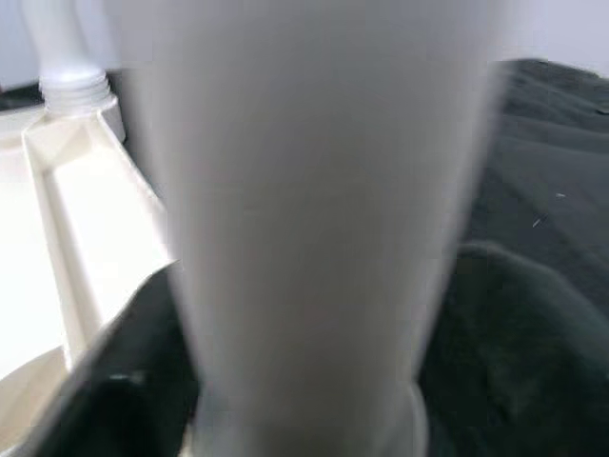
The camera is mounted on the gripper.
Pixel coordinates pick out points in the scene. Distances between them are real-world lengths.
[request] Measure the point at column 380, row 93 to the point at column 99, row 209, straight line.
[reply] 0.223 m
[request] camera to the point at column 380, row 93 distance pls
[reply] 0.044 m
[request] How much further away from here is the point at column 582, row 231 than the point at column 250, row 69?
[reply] 0.170 m
